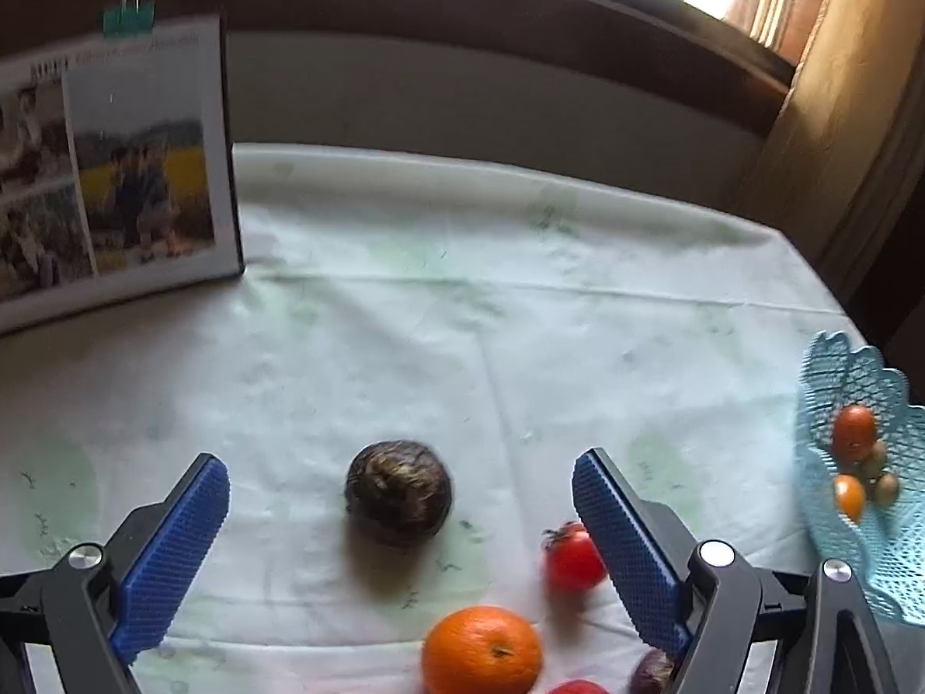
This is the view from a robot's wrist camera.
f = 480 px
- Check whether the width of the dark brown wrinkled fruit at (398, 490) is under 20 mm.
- No
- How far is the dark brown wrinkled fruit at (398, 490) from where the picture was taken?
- 16 cm
